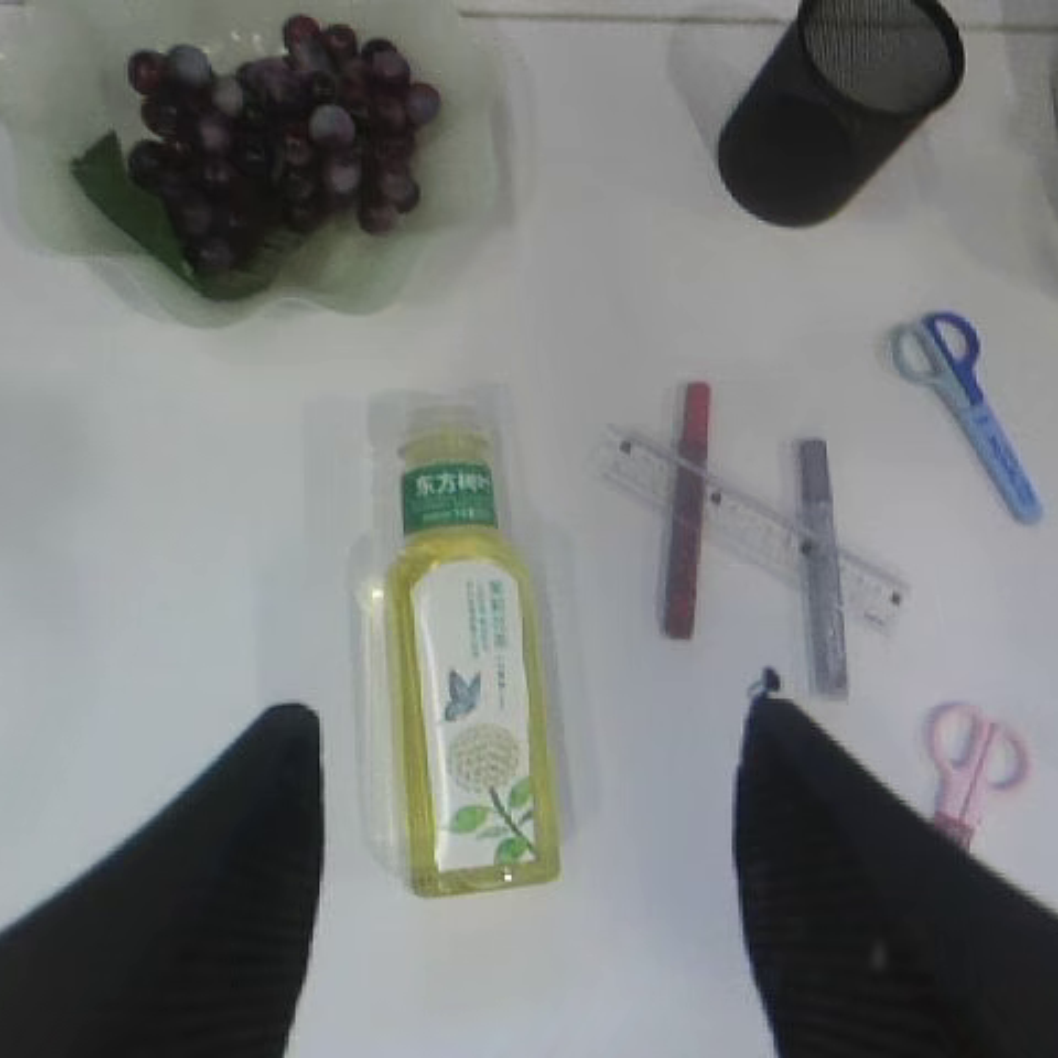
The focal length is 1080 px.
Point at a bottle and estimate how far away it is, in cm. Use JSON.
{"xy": [463, 649], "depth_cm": 42.6}
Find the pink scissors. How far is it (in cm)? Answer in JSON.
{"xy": [979, 754], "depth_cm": 52.0}
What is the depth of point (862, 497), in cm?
54.8
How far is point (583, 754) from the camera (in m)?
0.485
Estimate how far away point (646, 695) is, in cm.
49.8
